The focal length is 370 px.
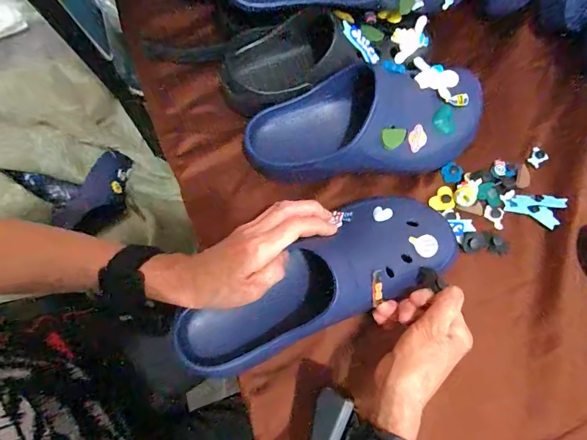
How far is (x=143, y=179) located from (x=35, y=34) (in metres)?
0.765

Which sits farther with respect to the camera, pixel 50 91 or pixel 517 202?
pixel 50 91

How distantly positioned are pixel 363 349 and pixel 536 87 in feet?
1.369

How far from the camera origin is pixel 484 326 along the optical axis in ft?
1.285

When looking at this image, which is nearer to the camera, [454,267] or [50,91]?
[454,267]

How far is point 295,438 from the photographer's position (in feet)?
1.119

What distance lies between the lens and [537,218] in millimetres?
408

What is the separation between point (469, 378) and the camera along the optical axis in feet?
1.222

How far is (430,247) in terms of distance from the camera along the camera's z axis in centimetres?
34.4

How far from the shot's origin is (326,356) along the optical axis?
1.191 ft

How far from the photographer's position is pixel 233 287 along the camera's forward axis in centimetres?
32.5

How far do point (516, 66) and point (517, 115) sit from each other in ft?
0.218

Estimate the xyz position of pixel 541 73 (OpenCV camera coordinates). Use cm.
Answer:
(33.0, -19.2, 47.5)

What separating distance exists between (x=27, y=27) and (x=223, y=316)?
1408 millimetres

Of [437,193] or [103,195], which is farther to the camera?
[103,195]

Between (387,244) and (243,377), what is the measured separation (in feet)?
0.657

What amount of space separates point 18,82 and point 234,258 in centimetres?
93.3

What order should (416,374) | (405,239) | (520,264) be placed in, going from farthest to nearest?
(520,264) → (405,239) → (416,374)

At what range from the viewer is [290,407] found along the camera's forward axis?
35.5cm

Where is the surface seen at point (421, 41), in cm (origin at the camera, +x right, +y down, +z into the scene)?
(15.4, -20.8, 44.2)

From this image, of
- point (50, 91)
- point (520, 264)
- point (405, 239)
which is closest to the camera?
point (405, 239)

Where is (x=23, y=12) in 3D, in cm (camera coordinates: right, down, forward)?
(-83.5, -64.0, 130.7)

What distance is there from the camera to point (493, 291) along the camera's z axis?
40.1 centimetres
